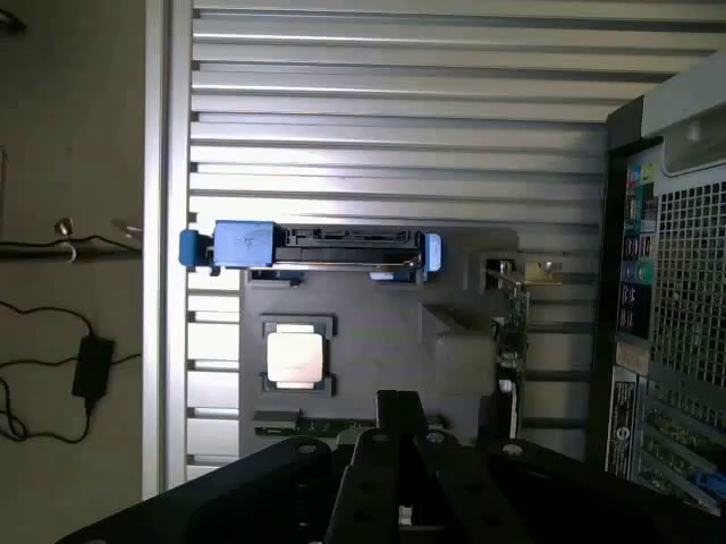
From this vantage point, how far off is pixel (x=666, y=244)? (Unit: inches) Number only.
11.1
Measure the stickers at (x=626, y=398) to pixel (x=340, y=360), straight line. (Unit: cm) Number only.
21.9
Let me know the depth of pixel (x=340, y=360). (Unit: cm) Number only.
35.2
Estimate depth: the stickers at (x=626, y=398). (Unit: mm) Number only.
335
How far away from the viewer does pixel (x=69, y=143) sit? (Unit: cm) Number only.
120.6
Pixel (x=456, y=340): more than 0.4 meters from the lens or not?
No.
